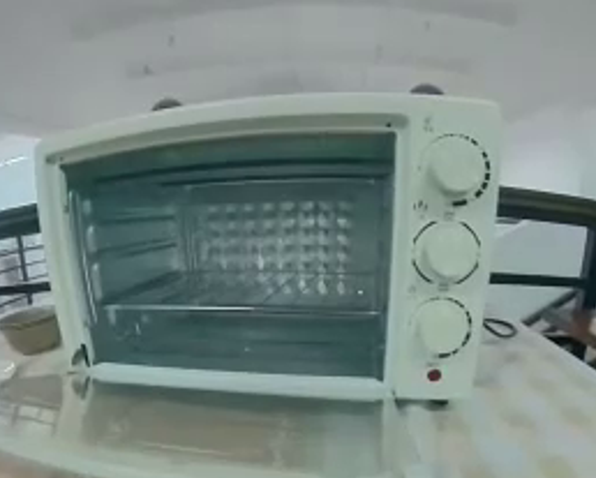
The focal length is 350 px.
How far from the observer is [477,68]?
4.735 meters

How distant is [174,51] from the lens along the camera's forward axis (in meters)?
4.812

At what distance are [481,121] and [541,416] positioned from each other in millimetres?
273

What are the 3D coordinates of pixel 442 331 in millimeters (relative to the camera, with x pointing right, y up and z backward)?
(116, -70, -258)

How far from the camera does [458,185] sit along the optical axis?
9.65 inches

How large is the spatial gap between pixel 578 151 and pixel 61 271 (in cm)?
414.2

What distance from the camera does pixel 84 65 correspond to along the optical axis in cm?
450.2

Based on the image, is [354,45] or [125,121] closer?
[125,121]

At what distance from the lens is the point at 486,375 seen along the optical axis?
1.153 feet

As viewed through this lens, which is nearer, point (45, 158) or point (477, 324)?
point (477, 324)

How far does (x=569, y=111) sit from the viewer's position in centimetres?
307.4

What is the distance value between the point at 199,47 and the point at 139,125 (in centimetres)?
535.4

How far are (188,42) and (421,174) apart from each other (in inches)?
212.19

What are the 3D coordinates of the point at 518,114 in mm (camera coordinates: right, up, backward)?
(2622, 1684, -3915)

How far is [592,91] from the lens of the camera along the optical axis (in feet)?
8.800

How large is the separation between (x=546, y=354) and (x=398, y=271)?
335 millimetres

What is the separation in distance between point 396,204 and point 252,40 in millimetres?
5324

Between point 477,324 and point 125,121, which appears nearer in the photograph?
point 477,324

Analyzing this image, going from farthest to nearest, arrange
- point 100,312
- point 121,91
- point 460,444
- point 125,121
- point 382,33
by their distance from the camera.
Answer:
point 121,91 > point 382,33 > point 100,312 > point 125,121 > point 460,444

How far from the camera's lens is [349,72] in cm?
540.2

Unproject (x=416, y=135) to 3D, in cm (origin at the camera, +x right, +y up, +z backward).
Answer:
(8.6, 8.0, -25.7)

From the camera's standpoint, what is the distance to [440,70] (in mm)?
5026

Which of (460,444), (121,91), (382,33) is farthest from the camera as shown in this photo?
(121,91)
